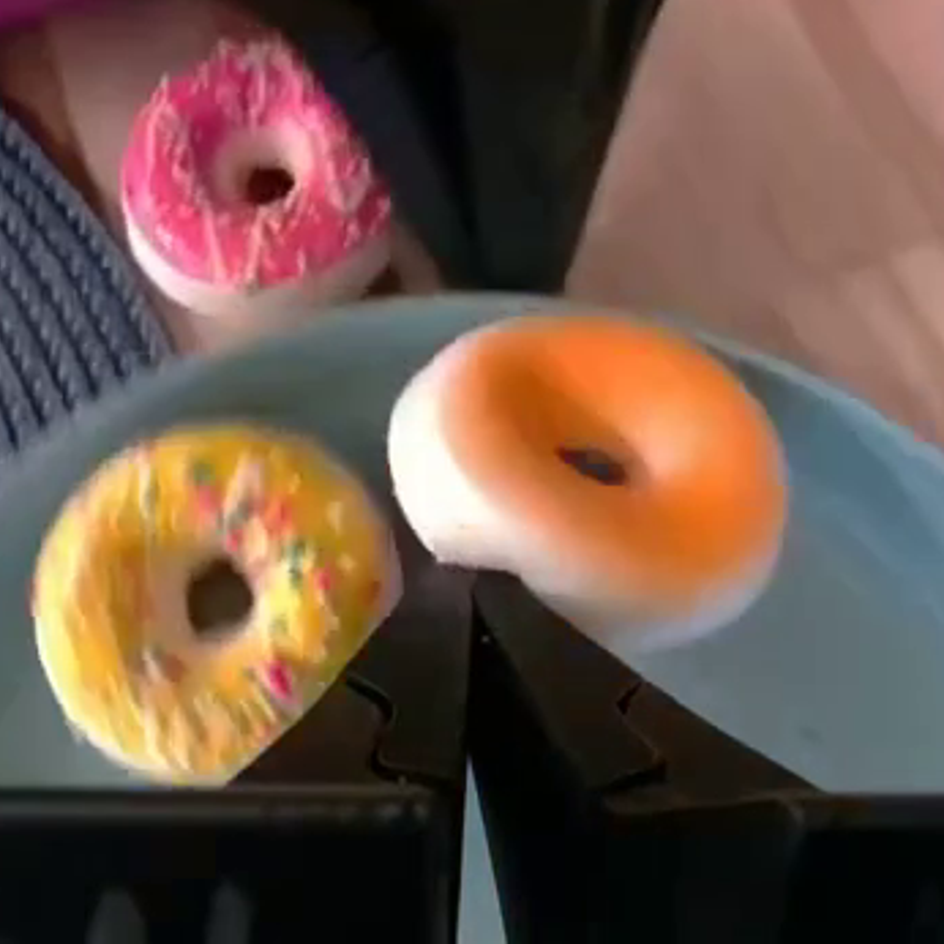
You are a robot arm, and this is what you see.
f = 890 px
Cam view up-or-down from the gripper's centerline for the blue plate at column 937, row 675 - down
the blue plate at column 937, row 675 L/R of the fingertips - right
the blue plate at column 937, row 675 depth (from camera) - 0.131 metres
